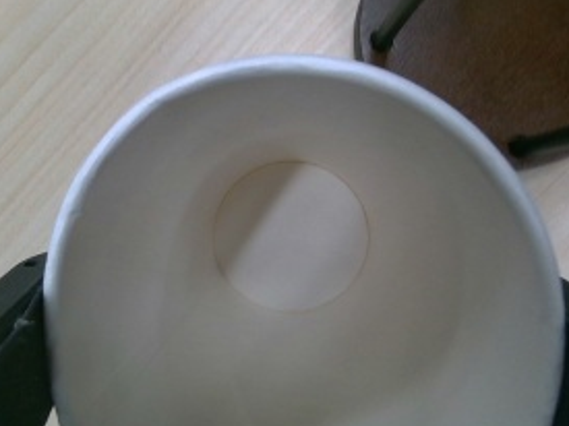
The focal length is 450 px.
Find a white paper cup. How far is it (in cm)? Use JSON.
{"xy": [307, 311], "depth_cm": 14.7}
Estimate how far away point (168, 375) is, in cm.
9.7
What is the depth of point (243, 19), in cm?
18.1
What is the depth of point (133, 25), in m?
0.184
